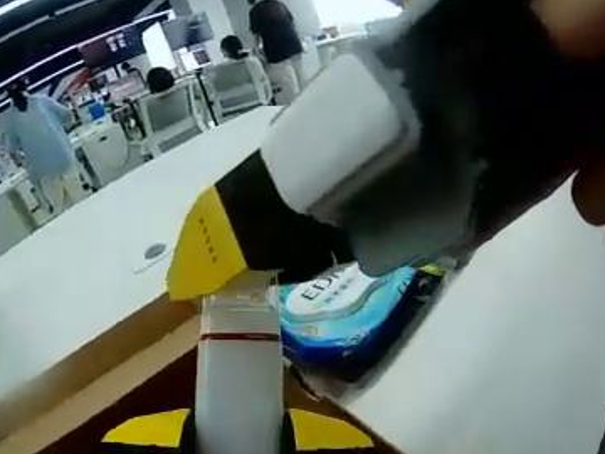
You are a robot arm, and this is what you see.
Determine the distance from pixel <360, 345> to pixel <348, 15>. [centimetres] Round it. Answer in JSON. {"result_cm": 504}
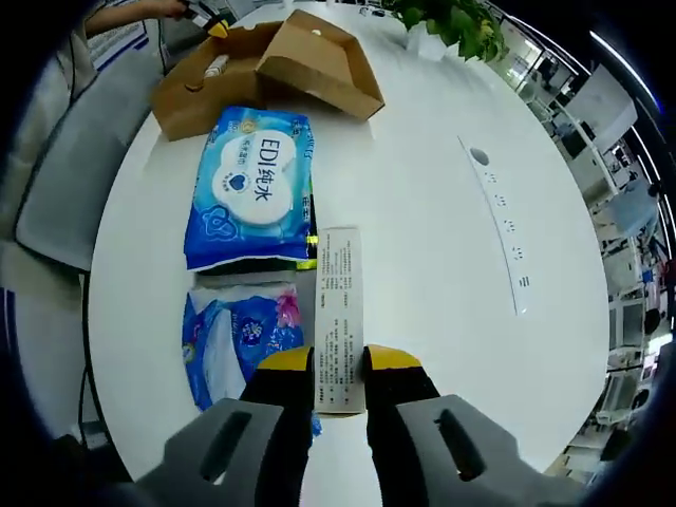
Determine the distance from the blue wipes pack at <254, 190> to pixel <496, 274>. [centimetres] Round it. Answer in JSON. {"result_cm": 28}
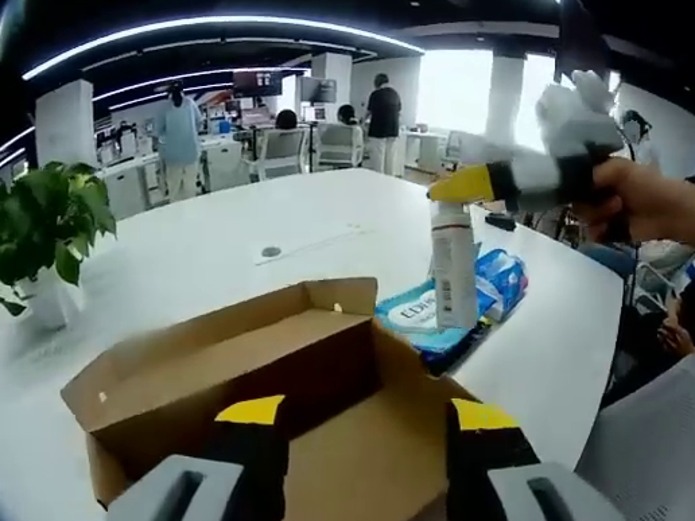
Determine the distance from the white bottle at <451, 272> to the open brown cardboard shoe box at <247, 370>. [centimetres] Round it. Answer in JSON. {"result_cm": 18}
